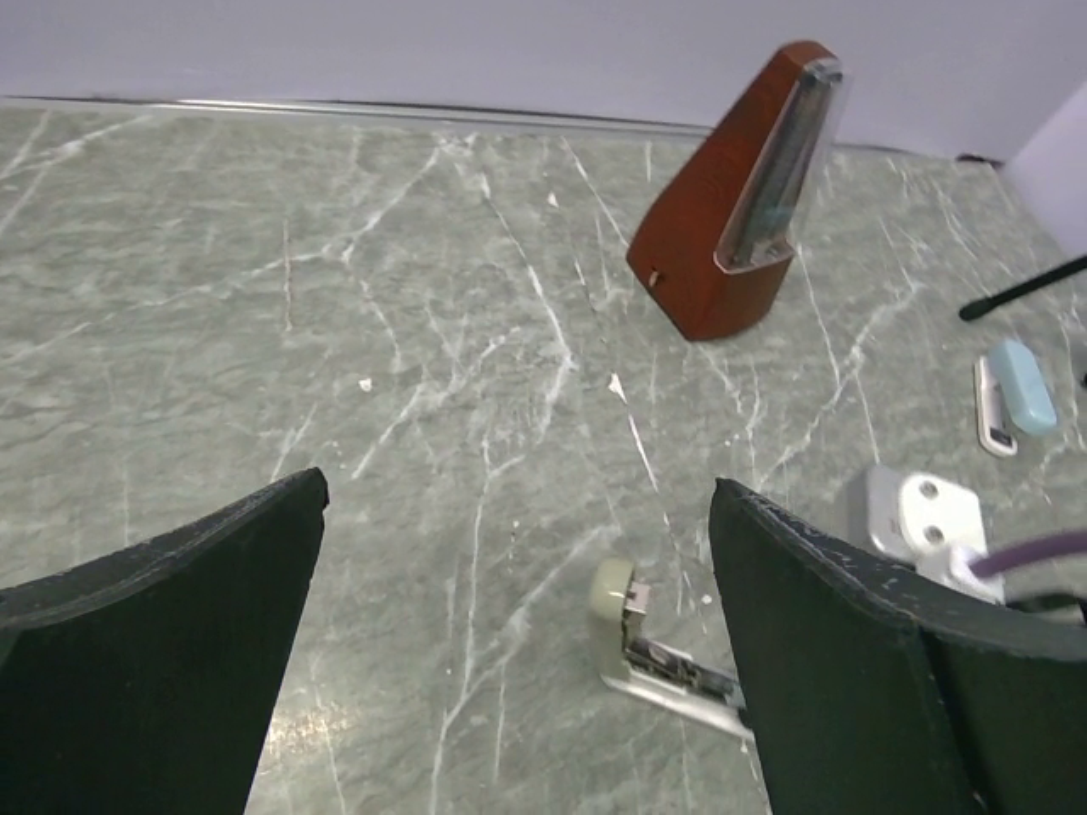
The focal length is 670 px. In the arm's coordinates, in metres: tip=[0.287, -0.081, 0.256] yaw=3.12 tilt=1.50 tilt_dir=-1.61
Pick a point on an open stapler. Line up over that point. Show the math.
Open stapler: pixel (654, 652)
Where the gripper would land: (419, 709)
Offset right in the image: about 0.128 m
Offset up in the image: about 0.035 m
Image right, in the arm's axes = (cos(yaw), sin(yaw)) = (cos(3.12), sin(3.12)) = (-1.000, 0.022)
Image up, in the arm's axes = (-sin(yaw), cos(yaw)) = (-0.022, -1.000)
Move = offset right * image right + offset up * image up = 0.128 * (-1.000, 0.022) + 0.035 * (-0.022, -1.000) = (-0.129, -0.032) m
Target = tip + move = (0.287, -0.081) + (-0.129, -0.032) = (0.158, -0.113) m
Length of the move = sqrt((-0.129)^2 + (-0.032)^2) = 0.133 m
Lined up before moving (within 0.02 m)? 0.133 >= 0.02, so no
